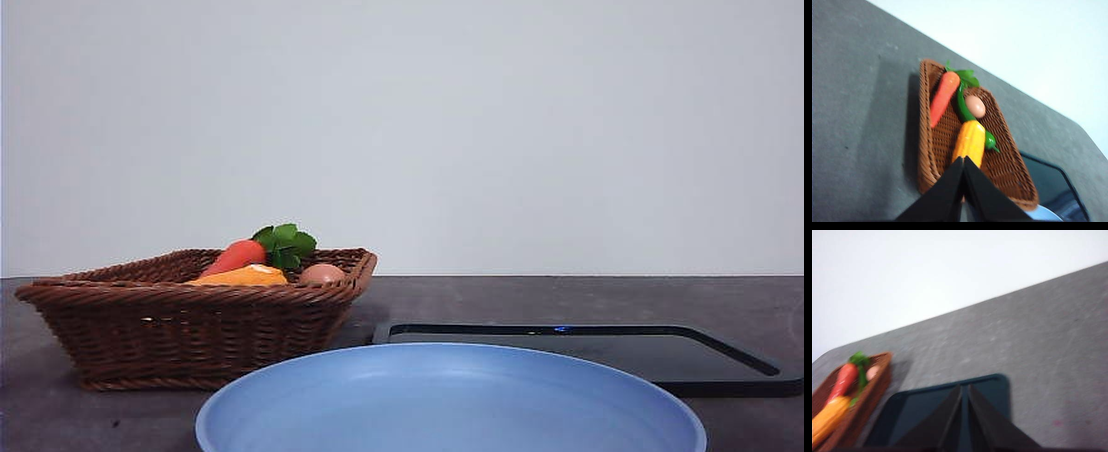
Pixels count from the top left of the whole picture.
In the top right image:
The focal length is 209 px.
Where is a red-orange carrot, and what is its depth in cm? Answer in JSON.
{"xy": [944, 97], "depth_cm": 38.4}
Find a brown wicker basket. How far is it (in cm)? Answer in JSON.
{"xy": [931, 153], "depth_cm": 24.9}
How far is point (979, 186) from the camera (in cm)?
8.6
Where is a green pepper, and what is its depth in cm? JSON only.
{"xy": [990, 141], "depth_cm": 39.2}
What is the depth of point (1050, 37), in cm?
80.6
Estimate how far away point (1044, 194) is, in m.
0.458
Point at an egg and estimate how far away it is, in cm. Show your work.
Position in the image: (975, 106)
Edge pixels: (968, 96), (983, 116)
Size in pixels = √((983 - 968)² + (116 - 96)²) = 25 px
Physical size ≈ 5.7 cm
Distance = focal length × physical size / size in pixels = 209 × 5.7 / 25 = 47.7 cm
